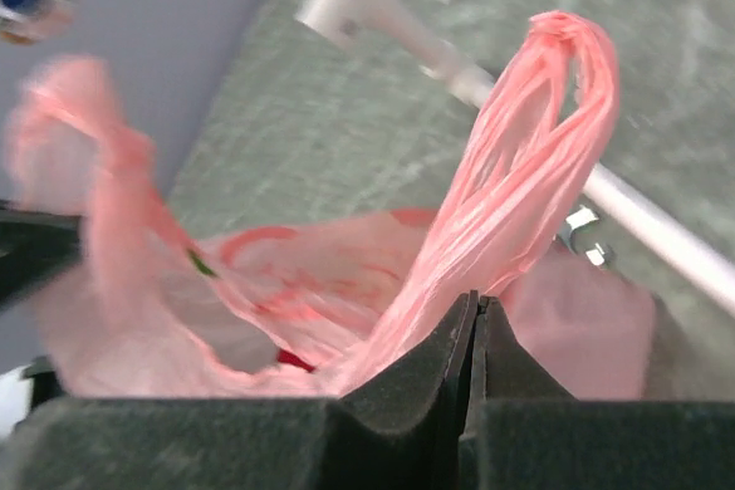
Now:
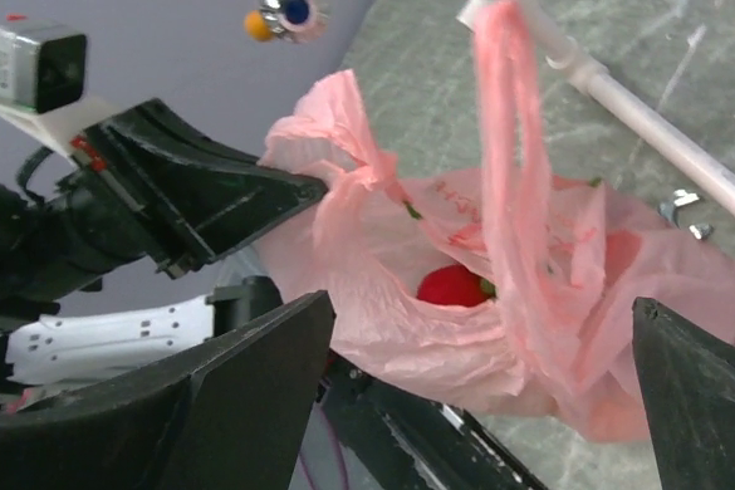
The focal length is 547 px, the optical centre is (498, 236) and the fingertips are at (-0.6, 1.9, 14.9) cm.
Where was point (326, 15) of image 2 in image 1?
[69, 2]
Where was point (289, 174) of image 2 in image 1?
[57, 215]
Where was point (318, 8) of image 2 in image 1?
out of view
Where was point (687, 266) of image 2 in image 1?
[575, 305]
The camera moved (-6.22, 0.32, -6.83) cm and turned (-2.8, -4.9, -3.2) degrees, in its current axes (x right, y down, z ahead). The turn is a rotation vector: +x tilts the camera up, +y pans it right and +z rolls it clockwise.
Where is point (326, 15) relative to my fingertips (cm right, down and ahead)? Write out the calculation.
Match in image 1: (69, 2)
Lens distortion: small
Corrected for the turn = (69, 2) rotated by (2.8, 4.9, 3.2) degrees = (145, -37)
Shift in x = 145 - 326 = -181 px
Pixels from centre = 145 - 498 = -353 px
Depth = (focal length * move right - pixels from centre * move ahead) / shift = (547 * (-6.22) - (-353) * (-6.83)) / (-181) = (-3402.34 - 2410.99) / (-181) = -5813.33 / (-181) = 32.1 cm
Right of the camera = (x - centre x) * depth / focal length = (326 - 498) * 32.1 / 547 = -10.1 cm
Down from the camera = (y - centre y) * depth / focal length = (15 - 236) * 32.1 / 547 = -13.0 cm
Offset = (right, down, depth) - fingertips = (-10.1, -13.0, 32.1) - (-0.6, 1.9, 14.9) = (-9.5, -14.9, 17.2) cm
Is that point where the fingertips would close? no
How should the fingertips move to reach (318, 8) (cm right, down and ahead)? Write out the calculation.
Match in image 1: out of view, so can't triangulate
Estimated depth: about 31.1 cm
Right of the camera: about -10.3 cm
Down from the camera: about -13.1 cm
Offset = (right, down, depth) - fingertips = (-10.3, -13.1, 31.1) - (-0.6, 1.9, 14.9) = (-9.7, -15.0, 16.2) cm
Is that point where the fingertips would close? no
